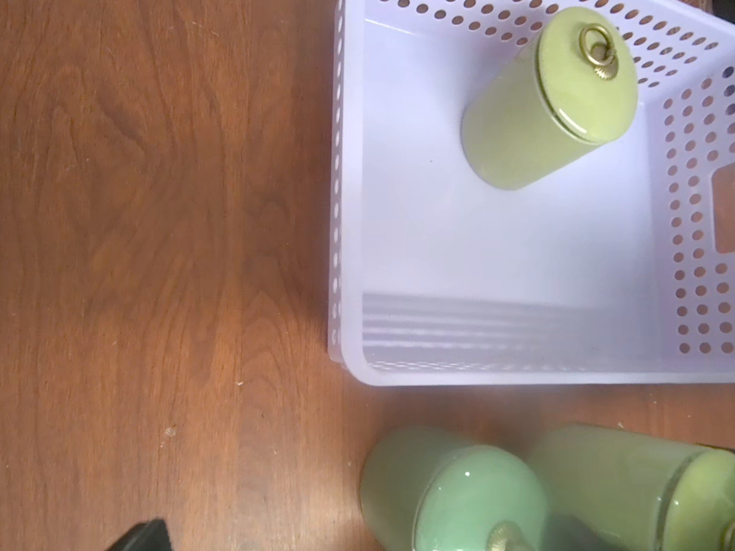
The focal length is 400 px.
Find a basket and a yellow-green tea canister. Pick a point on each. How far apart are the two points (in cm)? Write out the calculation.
Basket: at (598, 276), depth ≈ 34.8 cm
Yellow-green tea canister: at (554, 108), depth ≈ 24.2 cm
Difference in the image plane ≈ 12.5 cm
Depth difference = 34.8 - 24.2 = 10.6 cm
Total distance = sqrt(difference in the image plane^2 + depth difference^2) = sqrt(12.5^2 + 10.6^2) = 16.4 cm
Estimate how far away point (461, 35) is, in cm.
32.0
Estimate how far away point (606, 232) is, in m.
0.355
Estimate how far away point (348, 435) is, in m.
0.267
